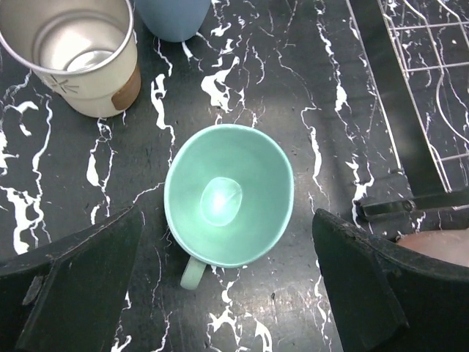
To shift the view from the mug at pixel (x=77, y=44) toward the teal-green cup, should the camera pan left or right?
right
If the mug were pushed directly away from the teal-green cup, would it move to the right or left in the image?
left
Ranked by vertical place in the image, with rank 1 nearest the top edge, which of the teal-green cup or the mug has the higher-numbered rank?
the teal-green cup
